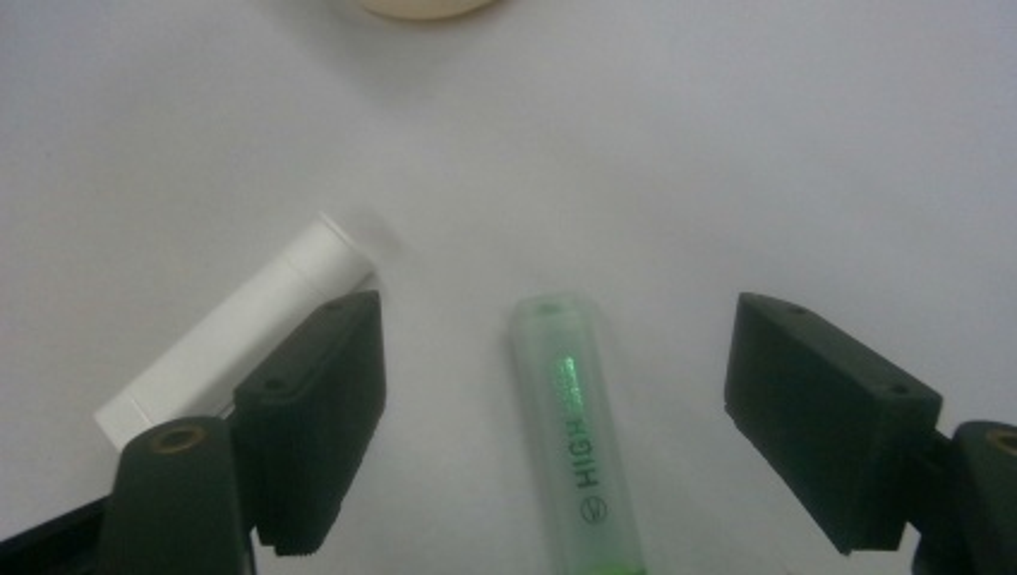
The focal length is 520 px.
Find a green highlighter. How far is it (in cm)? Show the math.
Position in the image: (552, 317)
Endpoints: (539, 445), (612, 431)
Size in the image = sqrt((612 - 539)^2 + (445 - 431)^2) = 74 px
Actual size ≈ 2.2 cm
Distance = focal length * actual size / size in the image = 520 * 2.2 / 74 = 15.5 cm
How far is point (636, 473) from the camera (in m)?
0.158
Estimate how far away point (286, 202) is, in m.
0.192
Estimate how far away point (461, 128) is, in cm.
20.1
